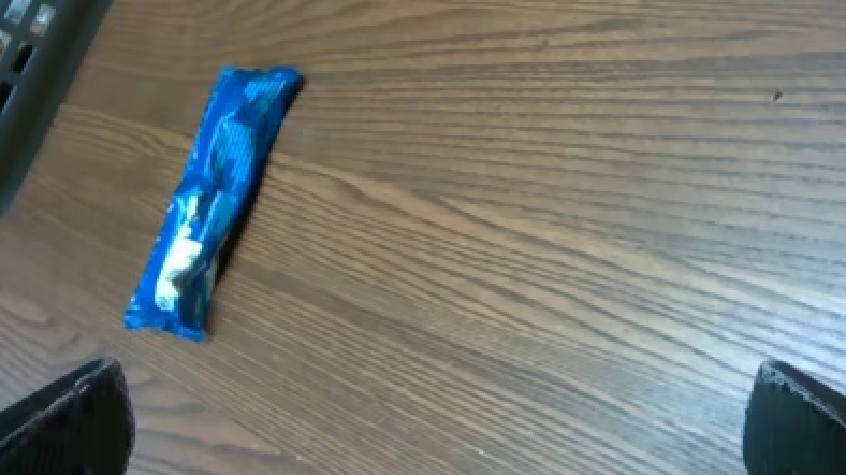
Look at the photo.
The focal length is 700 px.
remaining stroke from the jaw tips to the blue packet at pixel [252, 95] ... 15 inches
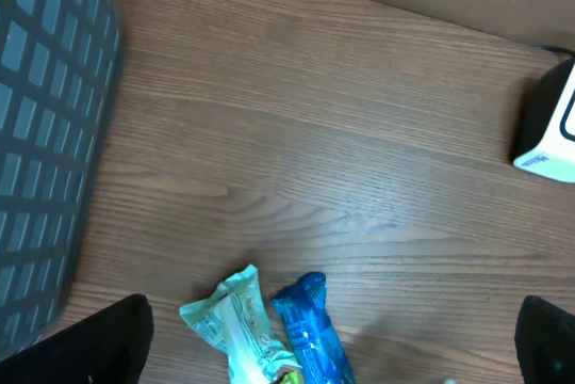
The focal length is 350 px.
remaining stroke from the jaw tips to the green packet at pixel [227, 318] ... 6 inches
